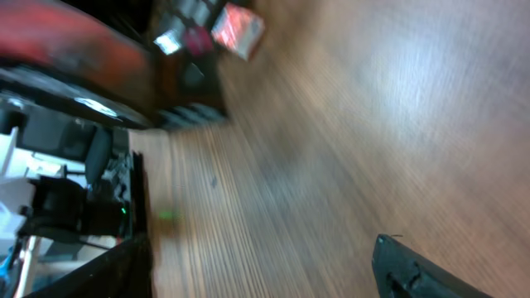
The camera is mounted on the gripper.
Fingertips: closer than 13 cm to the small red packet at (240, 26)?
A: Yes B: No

B

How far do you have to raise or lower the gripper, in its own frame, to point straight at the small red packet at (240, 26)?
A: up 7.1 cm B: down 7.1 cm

A

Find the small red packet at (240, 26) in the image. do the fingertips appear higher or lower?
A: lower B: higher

A

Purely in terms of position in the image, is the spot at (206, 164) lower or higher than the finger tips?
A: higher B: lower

A

